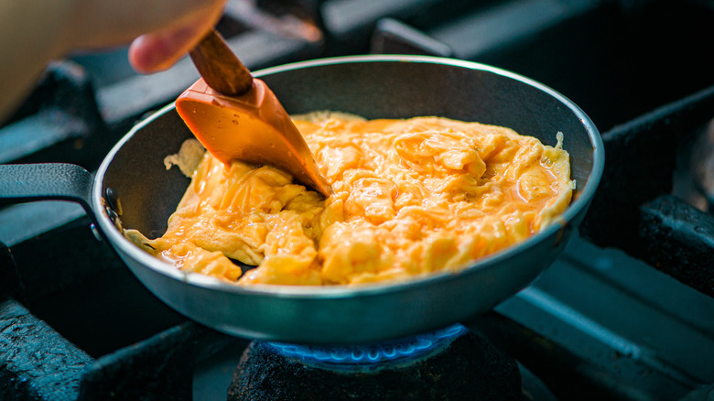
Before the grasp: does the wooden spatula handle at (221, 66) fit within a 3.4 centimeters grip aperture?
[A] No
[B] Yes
B
